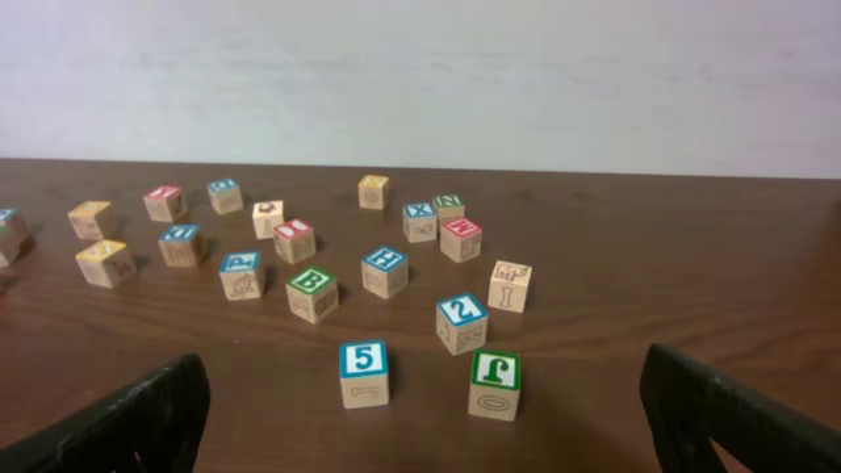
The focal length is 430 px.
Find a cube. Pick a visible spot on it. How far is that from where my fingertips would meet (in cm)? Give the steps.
Where the fingertips would meet: at (415, 391), depth ≈ 9.5 cm
Cube: at (363, 359), depth ≈ 27.6 cm
Ahead = object depth - fingertip depth = 27.6 - 9.5 = 18.1 cm
Right of the fingertips ≈ -3.4 cm
Down from the fingertips ≈ 4.6 cm
Total distance = √(ahead² + right² + down²) = √(18.1² + (-3.4)² + 4.6²) = 19.0 cm
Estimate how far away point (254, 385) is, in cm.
29.4
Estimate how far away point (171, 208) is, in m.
0.479
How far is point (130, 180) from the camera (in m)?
0.585
